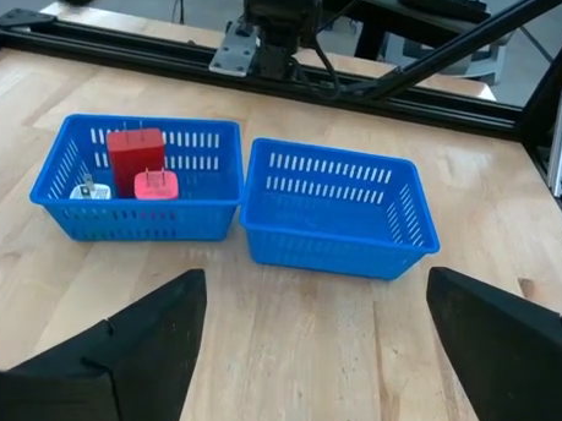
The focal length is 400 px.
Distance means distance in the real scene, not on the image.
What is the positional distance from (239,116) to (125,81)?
158 millimetres

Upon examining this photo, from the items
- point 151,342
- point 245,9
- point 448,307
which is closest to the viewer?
point 151,342

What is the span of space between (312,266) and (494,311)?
248 mm

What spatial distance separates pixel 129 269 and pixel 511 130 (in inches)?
20.16

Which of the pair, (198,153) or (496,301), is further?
(198,153)

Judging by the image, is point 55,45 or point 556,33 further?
point 556,33

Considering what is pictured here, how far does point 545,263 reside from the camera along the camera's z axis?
38.2 centimetres

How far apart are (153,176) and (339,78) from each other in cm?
33.9

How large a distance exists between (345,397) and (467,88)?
0.54 meters

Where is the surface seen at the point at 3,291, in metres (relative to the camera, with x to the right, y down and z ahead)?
(-0.199, 0.058, 0.280)

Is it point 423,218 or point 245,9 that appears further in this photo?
point 245,9

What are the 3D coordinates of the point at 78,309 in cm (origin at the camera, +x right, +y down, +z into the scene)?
(-14.4, 7.0, 28.0)

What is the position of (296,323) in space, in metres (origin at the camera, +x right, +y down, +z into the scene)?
(0.012, 0.085, 0.297)

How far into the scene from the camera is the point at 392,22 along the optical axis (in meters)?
0.72

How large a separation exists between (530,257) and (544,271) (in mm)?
17

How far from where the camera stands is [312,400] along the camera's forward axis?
0.852 feet

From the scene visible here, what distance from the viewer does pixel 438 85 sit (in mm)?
612

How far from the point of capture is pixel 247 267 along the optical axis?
1.075 feet

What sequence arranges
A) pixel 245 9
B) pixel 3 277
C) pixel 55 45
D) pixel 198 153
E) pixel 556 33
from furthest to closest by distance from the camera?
pixel 556 33, pixel 55 45, pixel 245 9, pixel 198 153, pixel 3 277

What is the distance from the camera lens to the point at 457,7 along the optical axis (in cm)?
65.9

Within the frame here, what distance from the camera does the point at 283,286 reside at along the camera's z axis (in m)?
0.32

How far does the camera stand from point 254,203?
13.57 inches

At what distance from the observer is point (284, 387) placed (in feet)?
0.86
